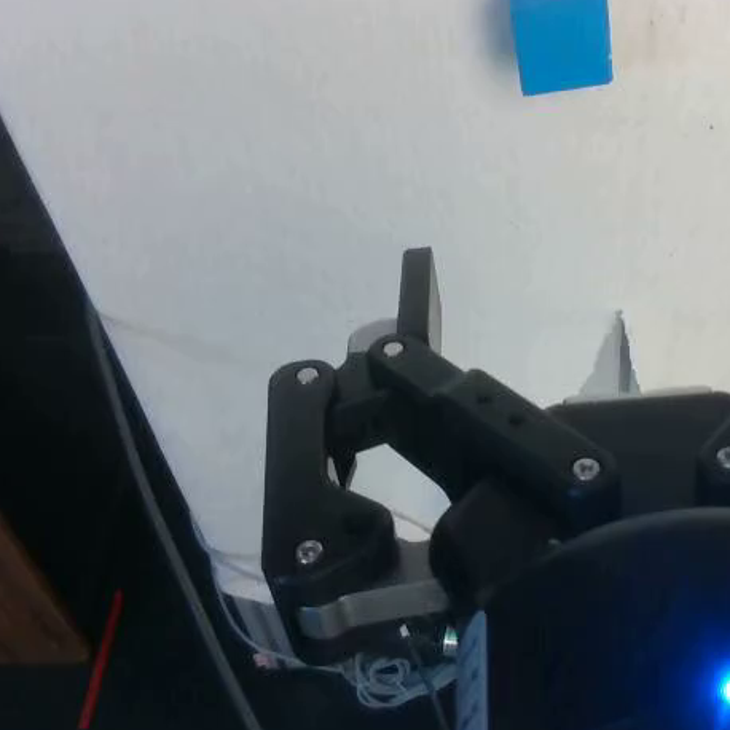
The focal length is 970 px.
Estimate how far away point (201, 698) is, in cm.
121.9
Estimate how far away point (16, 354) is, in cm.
142.6
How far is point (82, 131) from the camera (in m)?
0.59
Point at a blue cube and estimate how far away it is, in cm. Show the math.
Location: (560, 24)
Edges: (515, 42), (609, 34)
Size in pixels = √((609 - 515)² + (42 - 34)²) = 94 px
Real size ≈ 4.8 cm
Depth = focal length · real size / size in pixels = 970 · 4.8 / 94 = 49.5 cm
